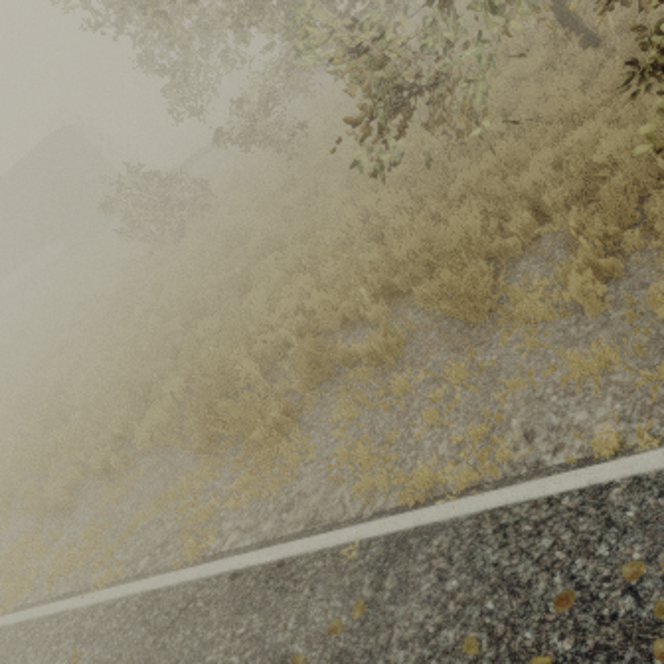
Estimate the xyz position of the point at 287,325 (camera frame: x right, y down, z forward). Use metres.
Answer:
(-0.63, -0.15, 9.35)

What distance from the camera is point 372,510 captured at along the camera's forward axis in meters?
5.79

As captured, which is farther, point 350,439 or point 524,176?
point 524,176

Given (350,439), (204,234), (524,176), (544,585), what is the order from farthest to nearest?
1. (204,234)
2. (524,176)
3. (350,439)
4. (544,585)

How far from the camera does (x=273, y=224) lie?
14002 mm

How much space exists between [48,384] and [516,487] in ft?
46.4

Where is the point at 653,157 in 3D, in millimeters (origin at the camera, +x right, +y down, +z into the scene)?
(3320, -1819, 6160)

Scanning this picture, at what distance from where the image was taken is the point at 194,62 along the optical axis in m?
17.3

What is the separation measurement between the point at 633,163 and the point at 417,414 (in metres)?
3.36

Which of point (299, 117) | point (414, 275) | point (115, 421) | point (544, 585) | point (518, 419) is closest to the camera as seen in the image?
point (544, 585)

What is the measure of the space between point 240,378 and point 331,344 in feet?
5.65

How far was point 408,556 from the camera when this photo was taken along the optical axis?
4.97m

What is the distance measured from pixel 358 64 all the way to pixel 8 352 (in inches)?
875

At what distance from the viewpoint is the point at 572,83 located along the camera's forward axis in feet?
28.4

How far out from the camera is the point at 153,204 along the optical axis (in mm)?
20175

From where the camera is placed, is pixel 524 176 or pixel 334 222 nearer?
pixel 524 176

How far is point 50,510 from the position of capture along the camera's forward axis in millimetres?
11100

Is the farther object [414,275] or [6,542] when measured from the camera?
[6,542]

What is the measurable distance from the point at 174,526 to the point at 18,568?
3.70 meters

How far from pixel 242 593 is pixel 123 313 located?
1347 cm

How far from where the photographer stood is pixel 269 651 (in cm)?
523

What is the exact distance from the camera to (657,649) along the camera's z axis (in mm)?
3313

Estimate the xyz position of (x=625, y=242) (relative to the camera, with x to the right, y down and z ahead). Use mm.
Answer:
(2933, -912, 6053)
